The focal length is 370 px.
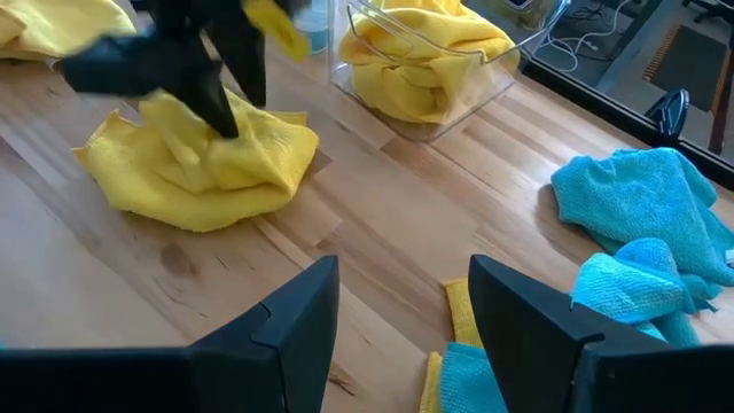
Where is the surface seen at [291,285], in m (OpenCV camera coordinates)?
(-0.018, 0.017, 0.082)

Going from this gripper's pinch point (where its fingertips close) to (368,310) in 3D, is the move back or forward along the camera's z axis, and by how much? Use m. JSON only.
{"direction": "forward", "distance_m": 0.153}

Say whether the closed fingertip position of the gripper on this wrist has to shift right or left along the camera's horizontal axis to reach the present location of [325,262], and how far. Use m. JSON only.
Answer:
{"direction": "left", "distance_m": 0.024}

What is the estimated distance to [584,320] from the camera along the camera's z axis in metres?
0.067

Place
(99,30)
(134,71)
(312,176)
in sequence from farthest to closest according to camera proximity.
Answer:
(99,30), (312,176), (134,71)

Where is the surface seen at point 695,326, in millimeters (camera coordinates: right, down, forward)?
(270, 101, 311)

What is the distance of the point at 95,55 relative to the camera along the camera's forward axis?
7.35 inches

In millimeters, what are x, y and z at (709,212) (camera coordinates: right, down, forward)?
(347, 6, 382)

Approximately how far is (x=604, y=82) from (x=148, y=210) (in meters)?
2.863

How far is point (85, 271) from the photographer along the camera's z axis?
9.36 inches

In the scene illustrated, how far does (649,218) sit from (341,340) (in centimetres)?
29.3

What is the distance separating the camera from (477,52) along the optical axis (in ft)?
1.118

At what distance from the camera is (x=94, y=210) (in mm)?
265

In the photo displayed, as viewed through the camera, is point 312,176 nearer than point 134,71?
No

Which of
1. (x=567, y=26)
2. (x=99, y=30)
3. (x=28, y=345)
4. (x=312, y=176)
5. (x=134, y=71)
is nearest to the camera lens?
(x=134, y=71)

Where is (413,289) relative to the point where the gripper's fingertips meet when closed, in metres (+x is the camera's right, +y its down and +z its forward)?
(0.018, 0.043, 0.170)

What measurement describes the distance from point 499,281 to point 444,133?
13.00 inches

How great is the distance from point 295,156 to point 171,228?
0.104 metres

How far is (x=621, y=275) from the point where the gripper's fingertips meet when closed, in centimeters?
16.3

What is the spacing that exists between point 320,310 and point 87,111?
351 millimetres

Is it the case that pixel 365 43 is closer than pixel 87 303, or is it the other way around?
pixel 87 303

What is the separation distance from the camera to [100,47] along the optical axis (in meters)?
0.192

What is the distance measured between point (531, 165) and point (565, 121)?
0.117 meters

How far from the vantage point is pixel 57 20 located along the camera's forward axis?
14.00 inches

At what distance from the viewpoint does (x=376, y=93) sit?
376mm

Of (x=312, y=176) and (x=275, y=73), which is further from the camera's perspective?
(x=275, y=73)

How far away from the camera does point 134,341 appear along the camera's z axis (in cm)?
22.0
